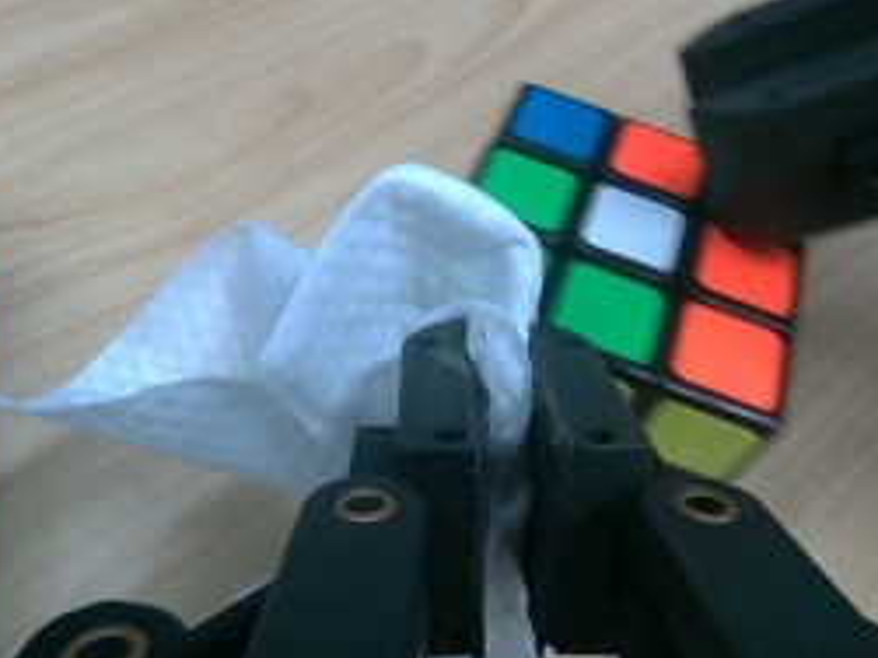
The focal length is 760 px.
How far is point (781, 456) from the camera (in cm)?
16.8
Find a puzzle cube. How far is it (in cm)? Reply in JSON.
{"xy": [680, 299], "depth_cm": 11.4}
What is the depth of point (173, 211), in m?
0.187
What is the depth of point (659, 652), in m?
0.061
